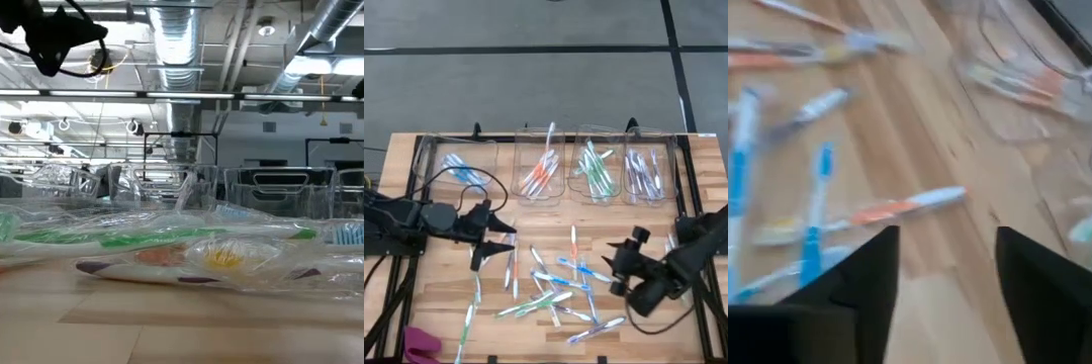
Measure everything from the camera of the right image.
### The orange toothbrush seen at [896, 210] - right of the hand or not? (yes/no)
No.

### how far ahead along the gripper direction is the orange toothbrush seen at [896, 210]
Approx. 15.5 cm.

